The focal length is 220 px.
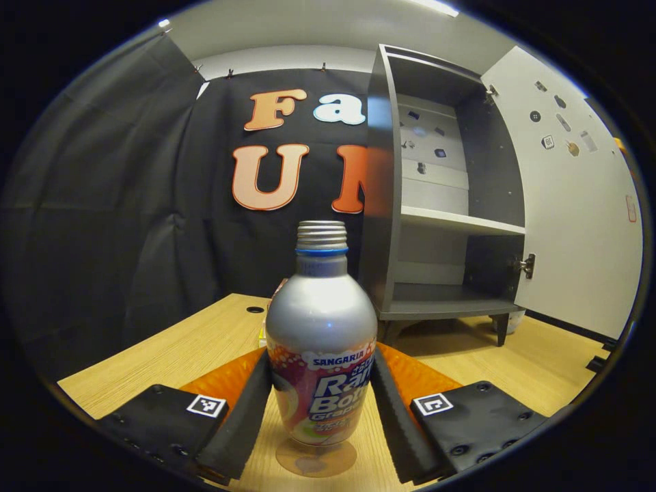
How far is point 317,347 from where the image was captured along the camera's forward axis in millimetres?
91

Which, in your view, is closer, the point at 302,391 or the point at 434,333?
the point at 302,391

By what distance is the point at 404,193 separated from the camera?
61.4cm

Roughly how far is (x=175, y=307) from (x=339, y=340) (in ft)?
2.822

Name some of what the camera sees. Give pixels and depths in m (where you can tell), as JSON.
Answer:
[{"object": "silver bottle", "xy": [321, 342], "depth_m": 0.092}, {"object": "wooden worktop", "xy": [184, 348], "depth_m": 0.315}, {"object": "round coaster", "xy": [316, 459]}, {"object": "grey cabinet", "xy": [430, 206]}]

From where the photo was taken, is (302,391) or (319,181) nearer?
(302,391)

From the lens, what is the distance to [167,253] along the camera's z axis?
2.124 feet

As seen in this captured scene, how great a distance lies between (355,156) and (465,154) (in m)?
0.410

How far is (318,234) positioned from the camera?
0.359ft

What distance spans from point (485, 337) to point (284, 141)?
101.3 cm

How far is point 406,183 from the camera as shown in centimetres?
61.5

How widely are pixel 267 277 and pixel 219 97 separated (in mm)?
963

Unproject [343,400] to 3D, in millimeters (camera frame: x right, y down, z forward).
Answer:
(10, 103, 99)

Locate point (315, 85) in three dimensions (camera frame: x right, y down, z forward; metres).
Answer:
(-0.049, -0.835, 0.745)

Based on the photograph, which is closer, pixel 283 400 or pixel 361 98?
pixel 283 400

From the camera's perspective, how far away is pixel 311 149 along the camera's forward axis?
735 millimetres

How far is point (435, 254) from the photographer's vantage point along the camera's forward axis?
60.2cm

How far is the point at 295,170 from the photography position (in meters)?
0.736
